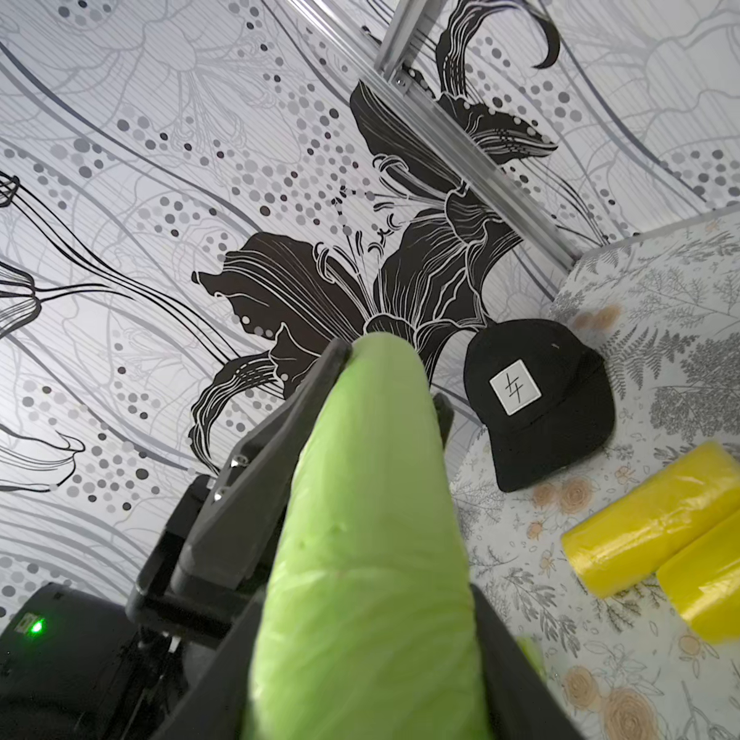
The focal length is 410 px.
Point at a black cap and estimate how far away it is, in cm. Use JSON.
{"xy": [536, 378], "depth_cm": 49.9}
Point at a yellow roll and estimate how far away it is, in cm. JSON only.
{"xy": [647, 525], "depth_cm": 30.5}
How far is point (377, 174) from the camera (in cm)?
65.5
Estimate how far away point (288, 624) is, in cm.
7.0
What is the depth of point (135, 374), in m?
0.57
